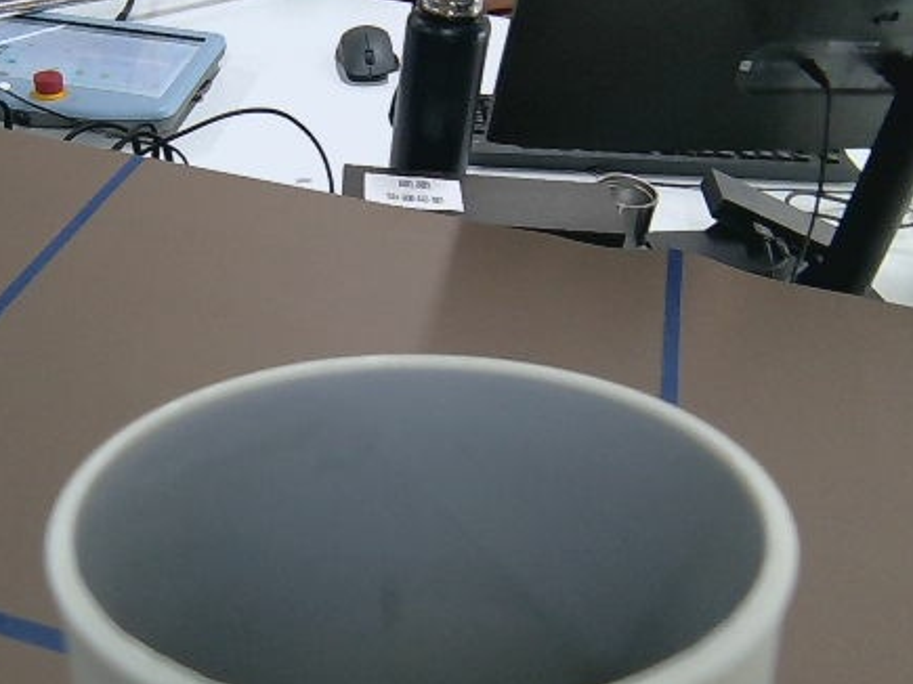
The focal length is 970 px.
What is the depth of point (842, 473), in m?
0.52
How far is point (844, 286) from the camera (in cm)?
72.8
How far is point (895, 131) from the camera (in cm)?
66.4
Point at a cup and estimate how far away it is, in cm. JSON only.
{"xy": [380, 594], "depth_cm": 16.3}
